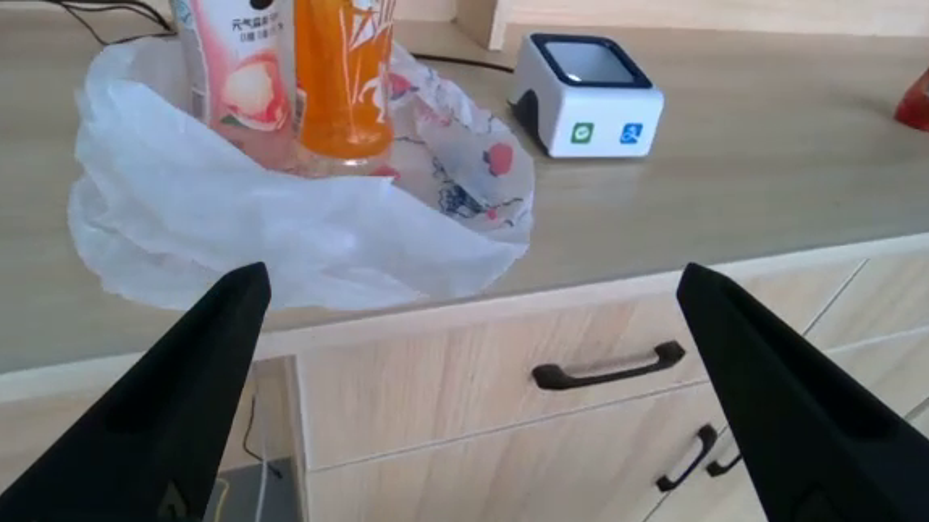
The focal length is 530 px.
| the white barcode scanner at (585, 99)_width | 13 cm |
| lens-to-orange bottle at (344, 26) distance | 31 cm |
